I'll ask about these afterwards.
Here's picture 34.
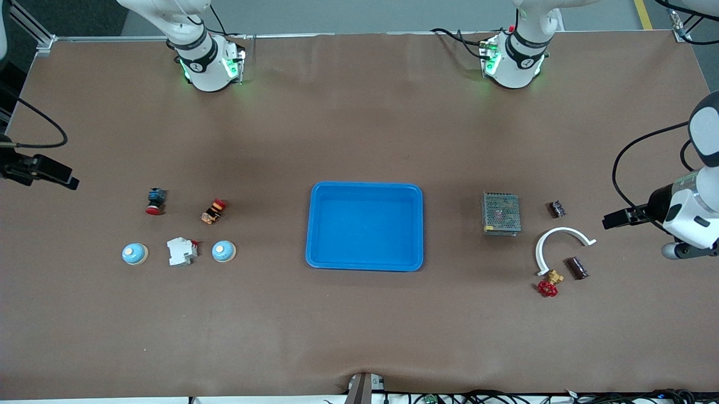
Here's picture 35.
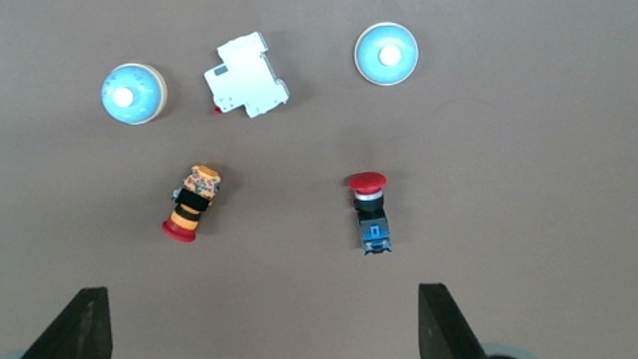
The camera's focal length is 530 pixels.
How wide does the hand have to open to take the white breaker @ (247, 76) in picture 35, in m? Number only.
0.063
